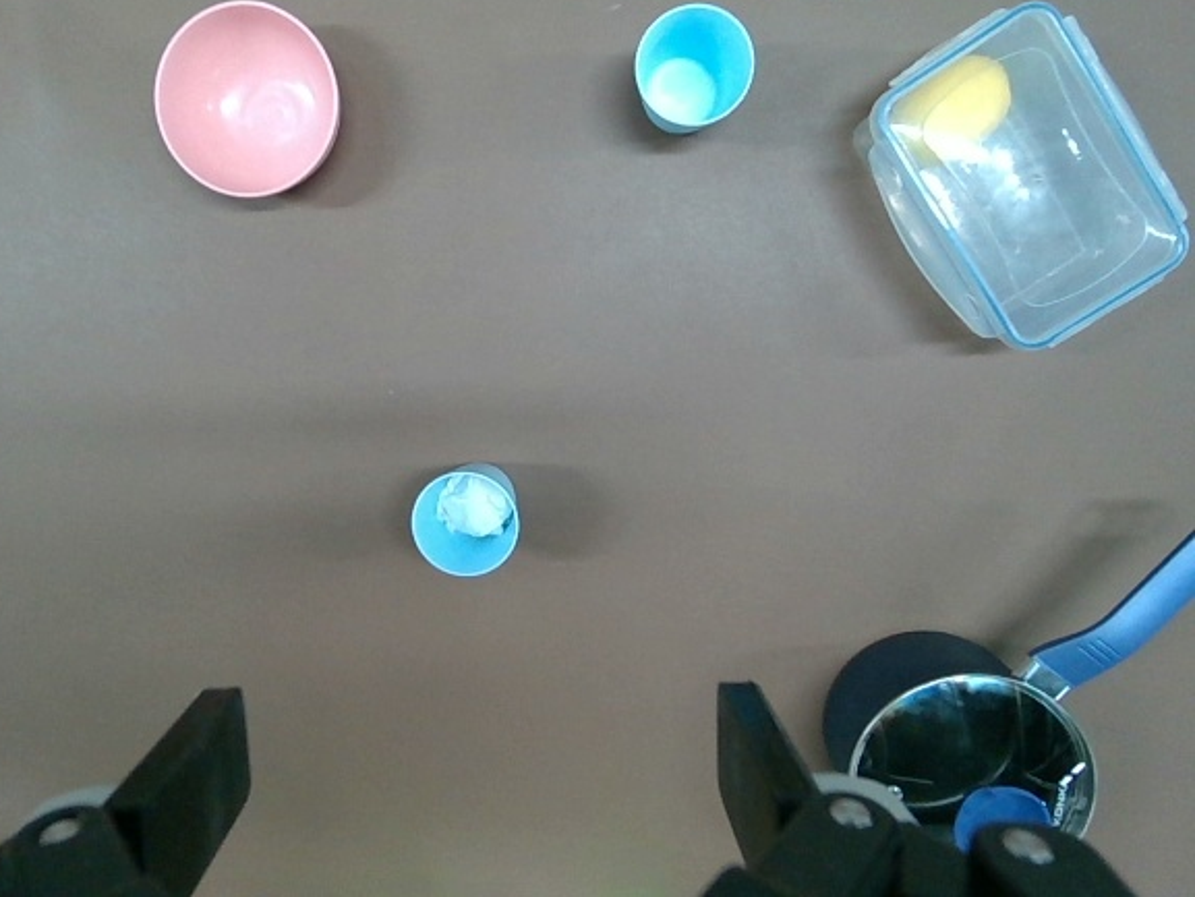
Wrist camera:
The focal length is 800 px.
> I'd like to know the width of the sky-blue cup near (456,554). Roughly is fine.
The physical width of the sky-blue cup near (456,554) comes out to 3 inches.
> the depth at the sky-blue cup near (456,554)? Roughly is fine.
The sky-blue cup near (456,554) appears at a camera distance of 24 inches.
